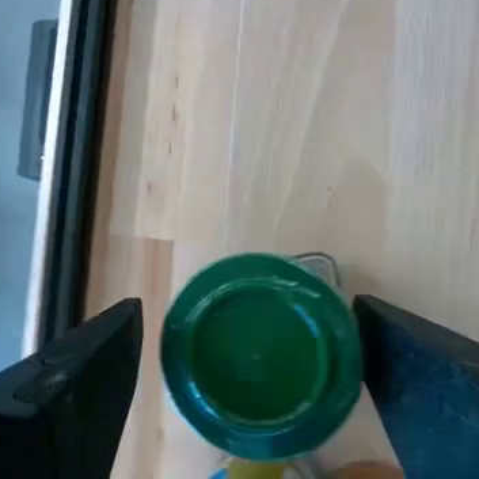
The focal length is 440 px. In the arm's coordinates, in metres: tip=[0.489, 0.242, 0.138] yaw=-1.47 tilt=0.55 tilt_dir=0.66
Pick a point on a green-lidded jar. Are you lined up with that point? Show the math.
Green-lidded jar: pixel (259, 346)
Where the gripper would land: (251, 314)
Gap right in the image ≈ 0.005 m
Gap up in the image ≈ -0.006 m
Image right, in the arm's axes = (cos(yaw), sin(yaw)) = (cos(-1.47), sin(-1.47)) = (0.101, -0.995)
Image up, in the arm's axes = (-sin(yaw), cos(yaw)) = (0.995, 0.101)
Move = gap right × image right + gap up × image up = 0.005 × (0.101, -0.995) + (-0.006) × (0.995, 0.101) = (-0.005, -0.006) m
New position = tip + move = (0.489, 0.242) + (-0.005, -0.006) = (0.484, 0.236) m
Length of the move = √((-0.005)² + (-0.006)²) = 0.008 m
Lined up (within 0.02 m)? 0.008 < 0.02, so yes
